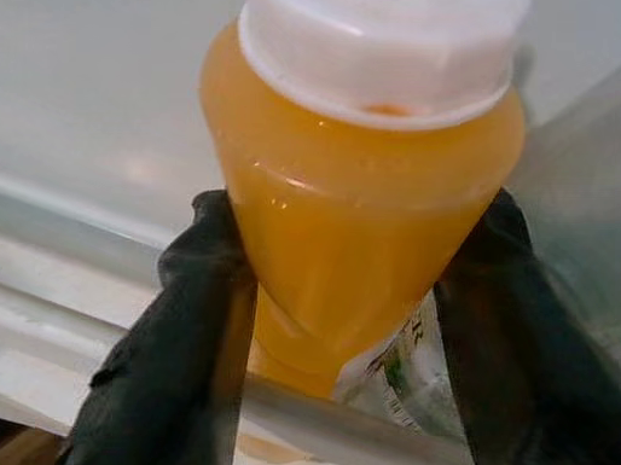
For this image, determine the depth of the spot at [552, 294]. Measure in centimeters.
6.4 cm.

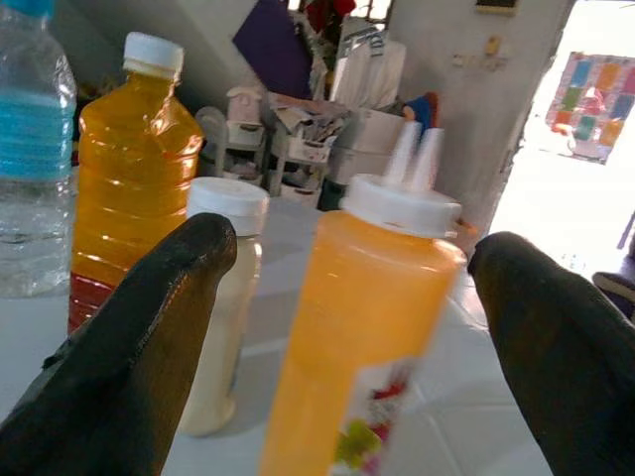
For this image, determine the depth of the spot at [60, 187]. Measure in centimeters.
29.5 cm.

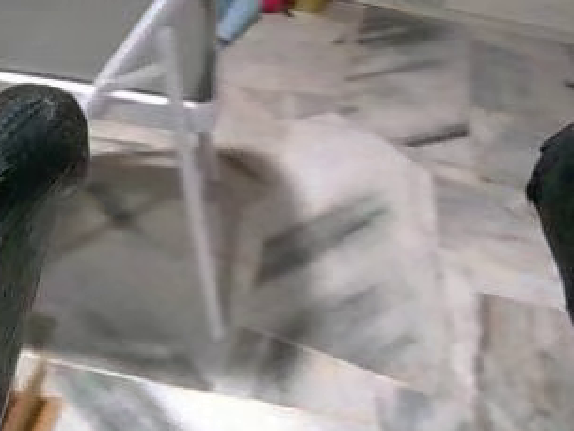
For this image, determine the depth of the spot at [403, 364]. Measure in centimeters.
120.7 cm.

